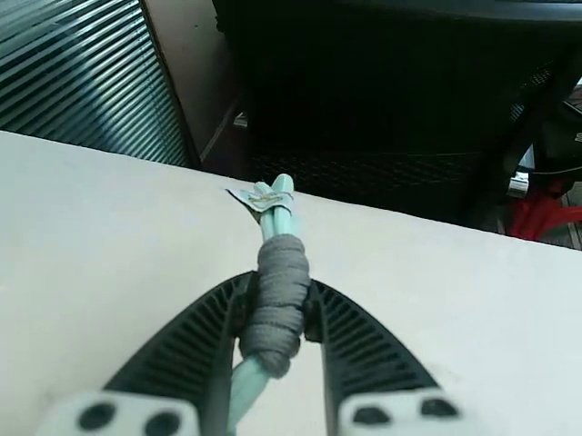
I need to know if the point at (111, 43) is closer than 230 cm to the camera. Format: JSON
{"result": true}

I need to know if the point at (145, 18) is closer than 200 cm to the camera. Format: JSON
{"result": true}

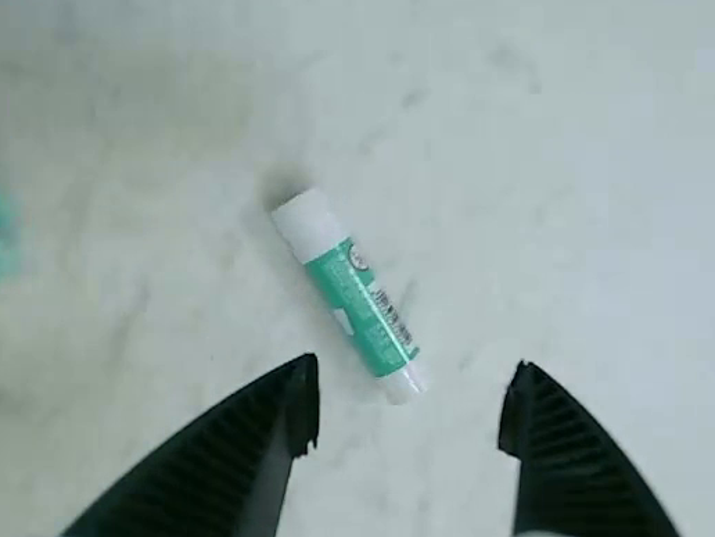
I need to know if the point at (640, 307) is closer than 10 cm to the camera. Format: JSON
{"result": false}

I need to know if the point at (221, 200) is closer than 50 cm to the camera. Format: JSON
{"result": true}

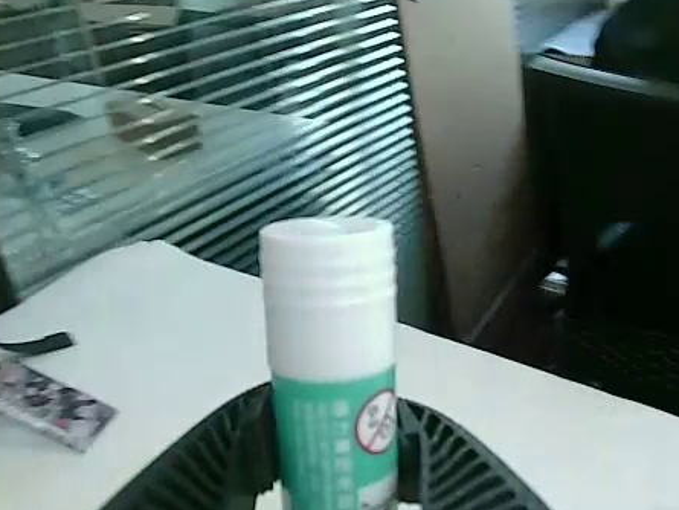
I need to know if the point at (86, 414) is closer than 80 cm to the camera. Format: JSON
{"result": true}

I need to know if the point at (298, 132) is closer than 70 cm to the camera. Format: JSON
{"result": false}

